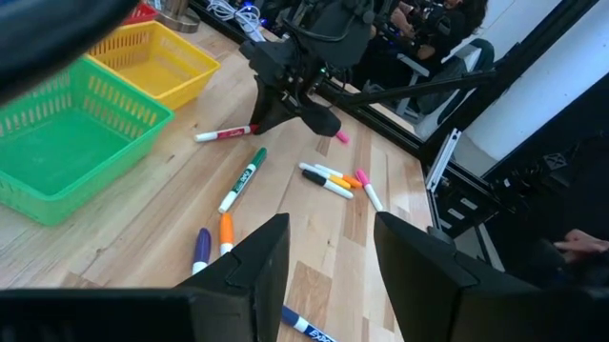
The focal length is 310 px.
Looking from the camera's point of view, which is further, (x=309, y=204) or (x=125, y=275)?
(x=309, y=204)

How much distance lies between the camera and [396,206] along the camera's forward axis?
1.768 feet

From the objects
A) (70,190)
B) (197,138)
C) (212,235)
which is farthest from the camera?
(197,138)

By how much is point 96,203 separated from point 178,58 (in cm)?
26.1

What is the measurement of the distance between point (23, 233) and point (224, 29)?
55.6 cm

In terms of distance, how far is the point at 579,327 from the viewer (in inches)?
1.42

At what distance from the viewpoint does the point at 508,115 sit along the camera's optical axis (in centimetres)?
330.6

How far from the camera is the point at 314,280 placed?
1.114 ft

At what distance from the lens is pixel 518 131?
10.317 feet

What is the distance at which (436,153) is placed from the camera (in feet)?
2.330

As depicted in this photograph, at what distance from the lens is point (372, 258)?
410 millimetres

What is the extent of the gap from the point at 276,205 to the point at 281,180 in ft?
0.160

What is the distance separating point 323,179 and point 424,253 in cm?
38.7

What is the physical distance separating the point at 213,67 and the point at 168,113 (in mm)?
156

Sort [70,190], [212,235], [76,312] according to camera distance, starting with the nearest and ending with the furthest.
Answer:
[76,312] → [70,190] → [212,235]

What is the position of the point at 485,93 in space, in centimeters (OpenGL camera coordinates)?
(37.0, 15.7, -62.4)

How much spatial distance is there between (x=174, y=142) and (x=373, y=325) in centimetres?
31.4

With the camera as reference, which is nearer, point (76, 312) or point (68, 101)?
point (76, 312)

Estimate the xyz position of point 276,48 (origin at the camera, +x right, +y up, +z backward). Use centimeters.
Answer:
(-3.5, 15.6, -39.4)

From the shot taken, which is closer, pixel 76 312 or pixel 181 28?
pixel 76 312

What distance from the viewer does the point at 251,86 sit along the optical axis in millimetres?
570

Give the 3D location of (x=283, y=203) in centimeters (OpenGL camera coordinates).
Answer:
(-2.7, -4.2, -39.8)

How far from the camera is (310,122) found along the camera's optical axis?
1.341 ft
